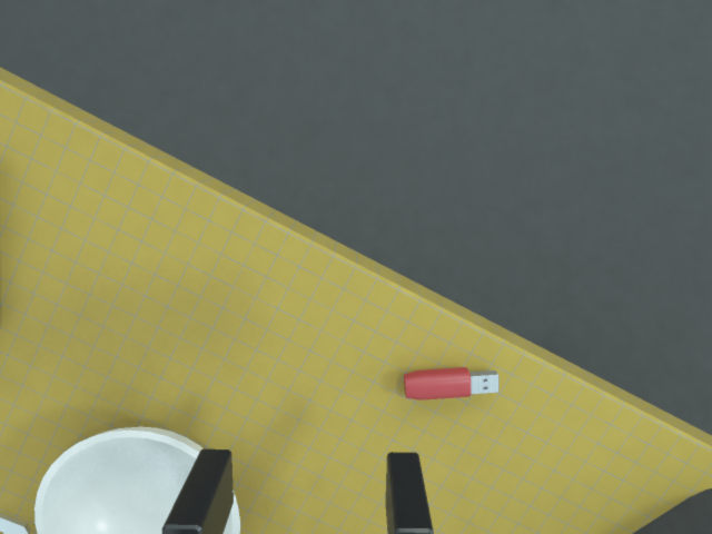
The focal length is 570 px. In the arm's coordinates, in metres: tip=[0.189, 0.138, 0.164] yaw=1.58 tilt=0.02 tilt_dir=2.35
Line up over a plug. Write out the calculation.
Plug: at (448, 383)
Where the gripper would land: (327, 326)
Gap right in the picture ~ 0.051 m
Gap up in the picture ~ -0.020 m
Picture right, in the arm's axes = (cos(yaw), sin(yaw)) = (cos(1.58), sin(1.58)) = (-0.009, 1.000)
Picture up, in the arm's axes = (-sin(yaw), cos(yaw)) = (-1.000, -0.009)
Move = gap right * picture right + gap up * picture up = 0.051 * (-0.009, 1.000) + (-0.020) * (-1.000, -0.009) = (0.020, 0.051) m
Goal = tip + move = (0.189, 0.138) + (0.020, 0.051) = (0.209, 0.189) m
Distance to move = sqrt(0.020**2 + 0.051**2) = 0.055 m
Lined up before the move (within 0.02 m)? 0.055 >= 0.02, so no
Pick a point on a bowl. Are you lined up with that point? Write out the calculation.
Bowl: at (118, 484)
Where the gripper would land: (327, 326)
Gap right in the picture ~ -0.093 m
Gap up in the picture ~ -0.074 m
Picture right, in the arm's axes = (cos(yaw), sin(yaw)) = (cos(1.58), sin(1.58)) = (-0.009, 1.000)
Picture up, in the arm's axes = (-sin(yaw), cos(yaw)) = (-1.000, -0.009)
Move = gap right * picture right + gap up * picture up = -0.093 * (-0.009, 1.000) + (-0.074) * (-1.000, -0.009) = (0.075, -0.092) m
Goal = tip + move = (0.189, 0.138) + (0.075, -0.092) = (0.264, 0.046) m
Distance to move = sqrt(0.075**2 + (-0.092)**2) = 0.119 m
Lined up (within 0.02 m)? 0.119 >= 0.02, so no
